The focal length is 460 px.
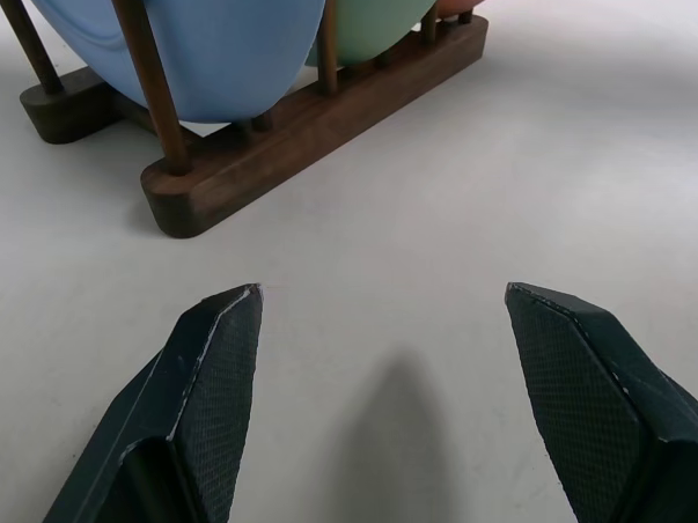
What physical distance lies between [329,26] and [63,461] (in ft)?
0.554

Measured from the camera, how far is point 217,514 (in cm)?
6.9

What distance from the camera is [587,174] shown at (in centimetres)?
19.5

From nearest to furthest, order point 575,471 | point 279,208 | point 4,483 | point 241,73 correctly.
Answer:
1. point 575,471
2. point 4,483
3. point 241,73
4. point 279,208

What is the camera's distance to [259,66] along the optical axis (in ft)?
0.441

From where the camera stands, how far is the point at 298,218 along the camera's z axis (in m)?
0.177

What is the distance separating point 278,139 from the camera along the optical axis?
17.6 cm

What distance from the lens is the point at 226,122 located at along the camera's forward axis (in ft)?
0.535

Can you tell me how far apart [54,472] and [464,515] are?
0.099 m

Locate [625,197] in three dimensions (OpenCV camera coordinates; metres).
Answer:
(0.112, -0.026, 0.185)

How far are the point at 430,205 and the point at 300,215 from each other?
5.2 cm

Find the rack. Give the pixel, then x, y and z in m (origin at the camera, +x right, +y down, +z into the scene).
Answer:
(309,119), at (-0.016, -0.058, 0.185)

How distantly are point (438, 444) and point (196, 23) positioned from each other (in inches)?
5.05

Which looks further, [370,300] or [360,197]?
[360,197]

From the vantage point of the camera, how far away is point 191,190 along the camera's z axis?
0.504 feet

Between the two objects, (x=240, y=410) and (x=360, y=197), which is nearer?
(x=240, y=410)

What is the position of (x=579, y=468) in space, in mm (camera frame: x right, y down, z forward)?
(37, 34, 74)

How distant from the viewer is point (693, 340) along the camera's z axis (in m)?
0.137
